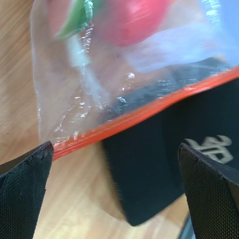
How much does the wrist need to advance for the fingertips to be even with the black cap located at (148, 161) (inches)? In the pointing direction, the distance still to close between the jaws and the black cap located at (148, 161) is 1.5 in.
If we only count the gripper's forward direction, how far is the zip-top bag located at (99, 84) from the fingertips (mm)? In the gripper's forward direction, the gap from the tips to the zip-top bag located at (99, 84) measures 96 mm.
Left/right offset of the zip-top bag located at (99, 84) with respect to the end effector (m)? The lateral shift required before the jaws line up with the zip-top bag located at (99, 84) is 0.017 m left.
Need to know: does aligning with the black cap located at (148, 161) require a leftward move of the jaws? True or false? false
